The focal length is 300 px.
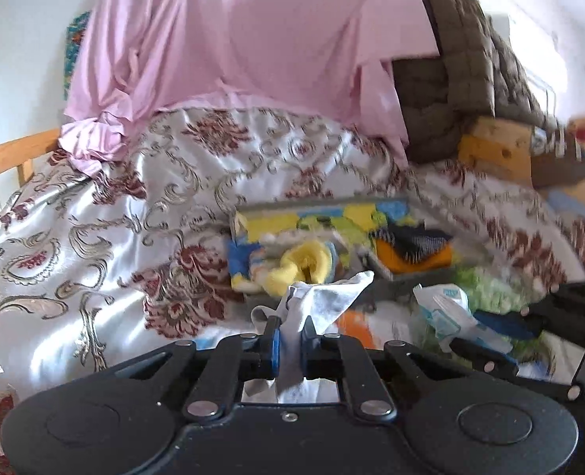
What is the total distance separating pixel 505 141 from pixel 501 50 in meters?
0.430

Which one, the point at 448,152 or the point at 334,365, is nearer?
the point at 334,365

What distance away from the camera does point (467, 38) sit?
57.7 cm

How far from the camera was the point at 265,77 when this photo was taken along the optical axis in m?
0.905

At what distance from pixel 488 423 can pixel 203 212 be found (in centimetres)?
49.0

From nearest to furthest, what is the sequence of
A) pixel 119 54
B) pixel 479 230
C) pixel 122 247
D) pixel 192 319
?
pixel 192 319 < pixel 122 247 < pixel 479 230 < pixel 119 54

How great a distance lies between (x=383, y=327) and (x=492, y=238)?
0.321 metres

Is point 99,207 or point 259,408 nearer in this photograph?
point 259,408

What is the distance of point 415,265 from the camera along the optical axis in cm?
32.4

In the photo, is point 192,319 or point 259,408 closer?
point 259,408

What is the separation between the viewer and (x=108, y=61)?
30.07 inches

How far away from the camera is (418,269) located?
32.3 centimetres

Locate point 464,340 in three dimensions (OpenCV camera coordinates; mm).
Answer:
(121, 70, 172)

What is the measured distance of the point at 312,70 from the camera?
94.2 centimetres

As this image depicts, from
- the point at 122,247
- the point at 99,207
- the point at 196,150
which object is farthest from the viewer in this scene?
the point at 196,150

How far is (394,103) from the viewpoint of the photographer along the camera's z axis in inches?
29.66

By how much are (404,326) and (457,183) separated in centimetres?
49.2

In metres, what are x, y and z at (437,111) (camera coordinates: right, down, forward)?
(0.412, -0.365, 0.715)

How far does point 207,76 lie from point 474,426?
103.8 cm

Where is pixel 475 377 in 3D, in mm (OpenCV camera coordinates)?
(51, 38, 64)

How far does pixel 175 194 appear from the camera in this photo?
1.603 ft

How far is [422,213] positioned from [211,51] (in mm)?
834

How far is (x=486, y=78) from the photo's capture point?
0.568m
